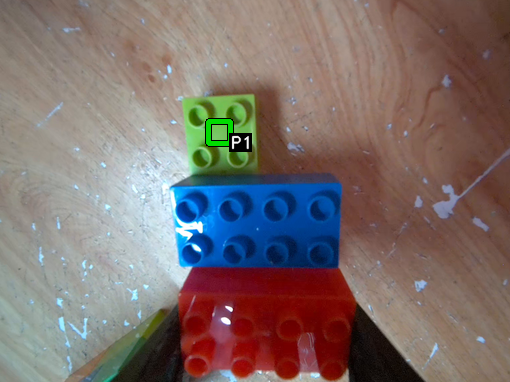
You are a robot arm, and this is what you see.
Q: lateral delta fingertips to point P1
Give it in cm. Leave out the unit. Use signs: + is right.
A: -2.1
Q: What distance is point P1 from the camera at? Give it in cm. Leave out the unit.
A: 9.5
